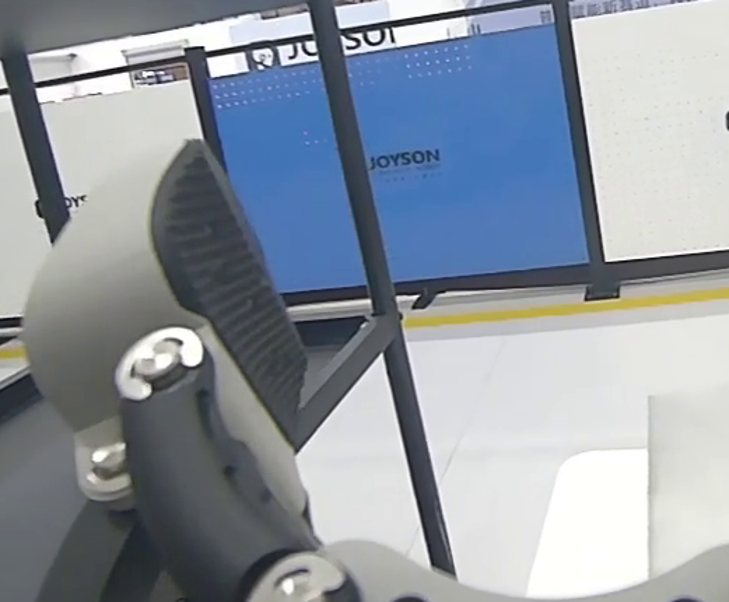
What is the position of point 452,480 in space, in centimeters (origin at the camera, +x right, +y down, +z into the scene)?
(21.2, 42.8, 169.8)

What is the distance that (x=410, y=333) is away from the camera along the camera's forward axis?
8.618ft

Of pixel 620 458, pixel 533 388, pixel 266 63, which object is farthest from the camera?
pixel 266 63

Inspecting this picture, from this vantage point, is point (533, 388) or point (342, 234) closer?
point (533, 388)

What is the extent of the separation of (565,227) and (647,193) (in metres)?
0.335

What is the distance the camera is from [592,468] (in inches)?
24.47

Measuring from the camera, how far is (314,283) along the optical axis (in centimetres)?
291.8

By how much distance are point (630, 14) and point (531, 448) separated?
4.875ft

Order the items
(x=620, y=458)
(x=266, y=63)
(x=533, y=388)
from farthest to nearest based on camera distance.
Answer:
(x=266, y=63)
(x=533, y=388)
(x=620, y=458)

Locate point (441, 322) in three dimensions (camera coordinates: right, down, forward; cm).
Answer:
(29.2, 8.9, 265.7)

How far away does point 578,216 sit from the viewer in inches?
95.49

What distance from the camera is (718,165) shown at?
2160mm

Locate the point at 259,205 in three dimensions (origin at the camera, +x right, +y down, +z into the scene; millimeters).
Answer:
(-422, -389, 2871)

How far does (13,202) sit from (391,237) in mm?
1704

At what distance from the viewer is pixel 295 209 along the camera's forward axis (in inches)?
111.03

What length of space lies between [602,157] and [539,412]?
1002 millimetres

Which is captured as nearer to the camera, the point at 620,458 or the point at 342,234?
the point at 620,458

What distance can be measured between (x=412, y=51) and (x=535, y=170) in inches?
25.48

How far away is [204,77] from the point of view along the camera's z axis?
9.029 feet

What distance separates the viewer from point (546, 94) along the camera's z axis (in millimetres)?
2299

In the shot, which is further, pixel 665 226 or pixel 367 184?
pixel 665 226

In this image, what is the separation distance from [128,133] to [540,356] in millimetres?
1934

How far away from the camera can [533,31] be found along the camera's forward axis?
2.236 metres
